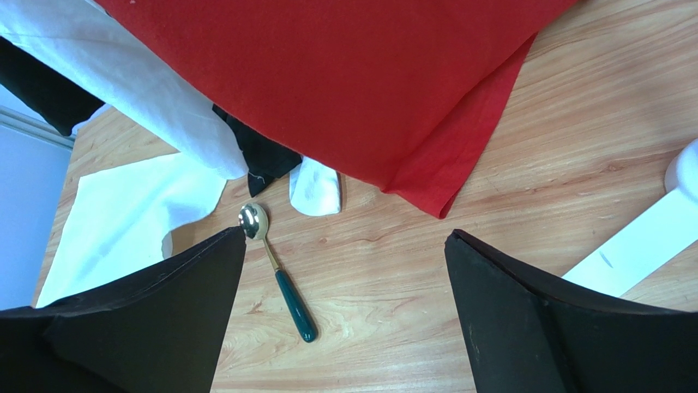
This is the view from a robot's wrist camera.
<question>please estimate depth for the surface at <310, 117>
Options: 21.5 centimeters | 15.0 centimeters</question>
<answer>21.5 centimeters</answer>
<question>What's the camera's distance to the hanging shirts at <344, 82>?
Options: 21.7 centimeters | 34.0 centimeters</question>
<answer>21.7 centimeters</answer>
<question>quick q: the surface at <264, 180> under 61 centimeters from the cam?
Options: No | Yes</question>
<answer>Yes</answer>
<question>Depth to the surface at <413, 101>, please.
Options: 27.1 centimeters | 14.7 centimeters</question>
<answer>27.1 centimeters</answer>
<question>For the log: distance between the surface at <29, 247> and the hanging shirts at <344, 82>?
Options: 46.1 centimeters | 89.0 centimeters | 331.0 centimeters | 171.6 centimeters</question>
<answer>89.0 centimeters</answer>
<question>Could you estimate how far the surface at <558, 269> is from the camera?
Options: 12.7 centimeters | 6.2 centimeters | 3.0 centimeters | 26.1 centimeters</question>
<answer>26.1 centimeters</answer>
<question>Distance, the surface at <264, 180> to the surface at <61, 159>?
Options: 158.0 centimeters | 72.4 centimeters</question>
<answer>72.4 centimeters</answer>
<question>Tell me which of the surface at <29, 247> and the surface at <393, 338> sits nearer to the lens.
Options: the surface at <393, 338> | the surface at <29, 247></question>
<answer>the surface at <393, 338></answer>
